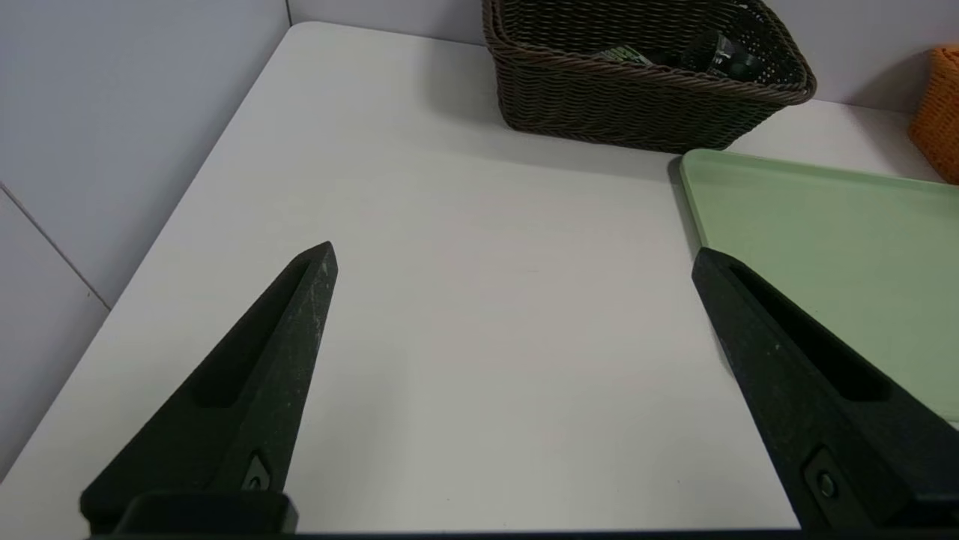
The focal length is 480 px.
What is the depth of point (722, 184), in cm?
47.0
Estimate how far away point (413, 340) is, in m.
0.326
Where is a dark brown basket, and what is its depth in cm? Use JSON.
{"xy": [574, 96], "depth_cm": 43.0}
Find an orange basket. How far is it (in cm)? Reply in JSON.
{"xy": [933, 128], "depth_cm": 54.4}
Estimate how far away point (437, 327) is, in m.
0.334
